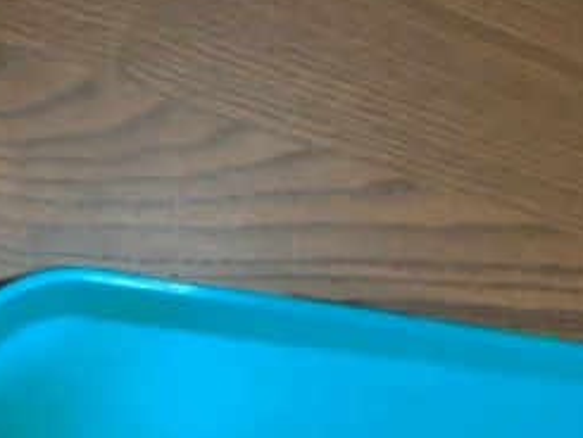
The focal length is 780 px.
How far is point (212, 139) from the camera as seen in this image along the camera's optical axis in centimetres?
30.5

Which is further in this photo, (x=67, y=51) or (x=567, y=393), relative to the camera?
(x=567, y=393)

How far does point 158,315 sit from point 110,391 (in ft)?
0.10

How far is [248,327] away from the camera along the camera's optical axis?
289 millimetres

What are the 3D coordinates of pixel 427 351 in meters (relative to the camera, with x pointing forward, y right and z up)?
(0.323, 0.055, -0.054)

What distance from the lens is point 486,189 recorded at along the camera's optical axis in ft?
1.19

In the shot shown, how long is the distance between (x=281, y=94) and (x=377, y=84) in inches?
1.91

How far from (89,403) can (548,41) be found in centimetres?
28.6

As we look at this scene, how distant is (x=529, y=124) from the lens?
15.00 inches

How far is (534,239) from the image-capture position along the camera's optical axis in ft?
1.21

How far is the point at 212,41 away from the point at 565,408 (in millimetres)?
225

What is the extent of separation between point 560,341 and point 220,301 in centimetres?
16.0

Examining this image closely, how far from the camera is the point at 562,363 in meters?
0.35

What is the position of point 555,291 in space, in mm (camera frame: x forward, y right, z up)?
(370, 123, -34)

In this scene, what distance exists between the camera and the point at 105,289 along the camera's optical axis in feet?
0.85

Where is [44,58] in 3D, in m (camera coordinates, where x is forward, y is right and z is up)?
(0.279, -0.092, 0.059)

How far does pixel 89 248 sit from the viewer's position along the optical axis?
276 mm

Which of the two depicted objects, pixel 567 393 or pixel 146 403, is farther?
pixel 567 393

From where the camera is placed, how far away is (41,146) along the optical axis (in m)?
0.27

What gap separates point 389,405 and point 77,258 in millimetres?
137

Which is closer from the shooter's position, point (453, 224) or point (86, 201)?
point (86, 201)
